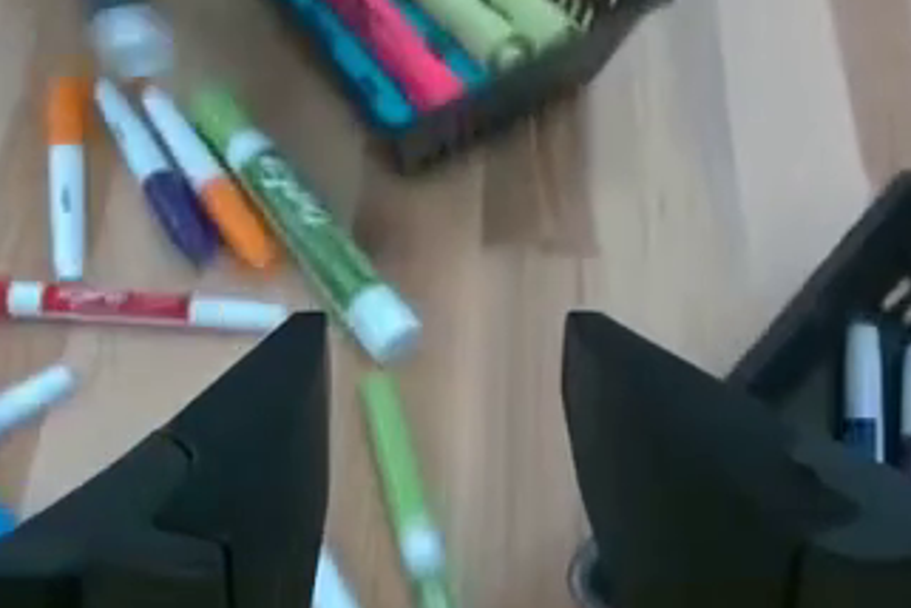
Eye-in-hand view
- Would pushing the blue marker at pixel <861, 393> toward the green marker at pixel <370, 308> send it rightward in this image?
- No.
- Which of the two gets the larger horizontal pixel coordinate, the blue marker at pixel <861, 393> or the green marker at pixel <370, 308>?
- The blue marker.
